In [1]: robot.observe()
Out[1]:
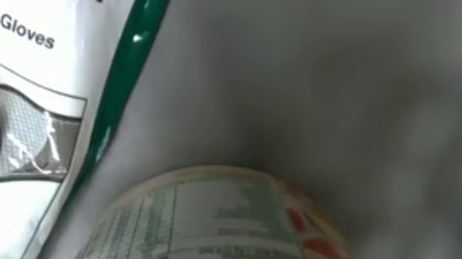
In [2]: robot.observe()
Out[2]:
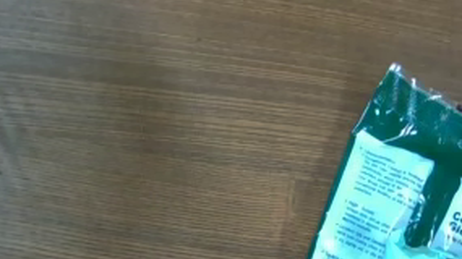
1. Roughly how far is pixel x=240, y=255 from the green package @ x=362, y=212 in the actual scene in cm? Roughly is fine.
8 centimetres
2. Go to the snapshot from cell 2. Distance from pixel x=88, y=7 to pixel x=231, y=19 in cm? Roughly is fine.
9 centimetres
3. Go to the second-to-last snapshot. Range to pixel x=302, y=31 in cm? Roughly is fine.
12 centimetres
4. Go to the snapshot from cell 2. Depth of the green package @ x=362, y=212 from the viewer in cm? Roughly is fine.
31 centimetres
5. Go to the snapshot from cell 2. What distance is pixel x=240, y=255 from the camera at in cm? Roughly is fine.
31 centimetres
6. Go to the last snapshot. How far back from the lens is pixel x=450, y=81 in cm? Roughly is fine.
35 centimetres
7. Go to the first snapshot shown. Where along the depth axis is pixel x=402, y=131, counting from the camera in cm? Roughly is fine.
12 centimetres
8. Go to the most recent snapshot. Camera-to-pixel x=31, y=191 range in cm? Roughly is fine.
31 centimetres
